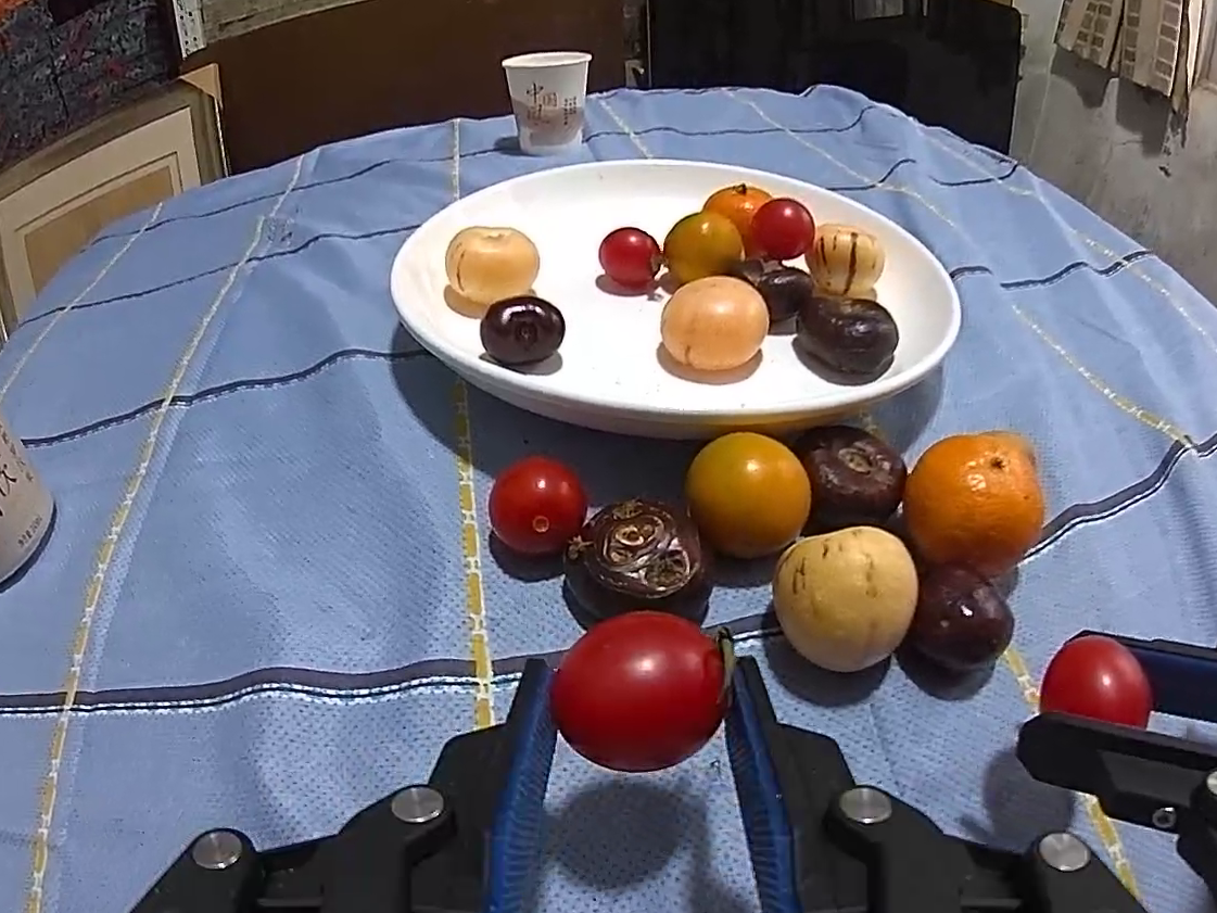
the red tomato located at (638, 699) grip opening: 30 mm
distance from camera to the orange located at (976, 508): 181 mm
depth to the red tomato located at (638, 699): 108 mm
